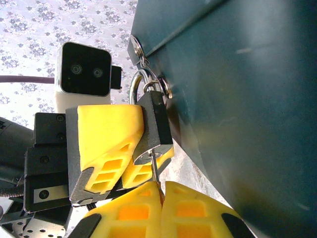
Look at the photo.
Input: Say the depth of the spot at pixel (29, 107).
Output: 60.7 cm
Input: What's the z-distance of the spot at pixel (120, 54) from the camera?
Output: 65.4 cm
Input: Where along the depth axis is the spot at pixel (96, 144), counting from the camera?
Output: 9.2 cm
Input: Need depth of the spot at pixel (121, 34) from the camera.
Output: 65.1 cm
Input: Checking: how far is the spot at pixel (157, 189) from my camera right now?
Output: 8.3 cm
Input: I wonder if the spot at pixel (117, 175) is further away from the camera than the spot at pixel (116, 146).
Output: yes
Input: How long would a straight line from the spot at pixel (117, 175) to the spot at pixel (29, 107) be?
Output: 63.2 cm
